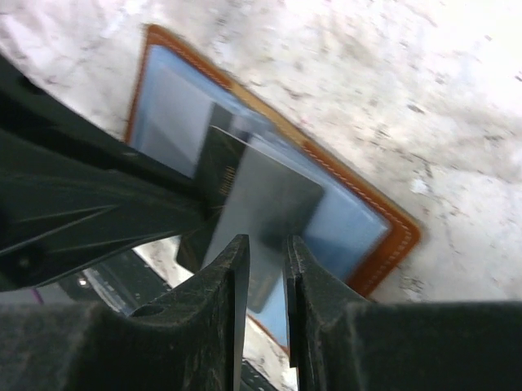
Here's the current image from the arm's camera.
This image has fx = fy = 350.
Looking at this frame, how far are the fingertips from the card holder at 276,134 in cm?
4.6 cm
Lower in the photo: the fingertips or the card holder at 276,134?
the fingertips
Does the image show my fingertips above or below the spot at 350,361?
above
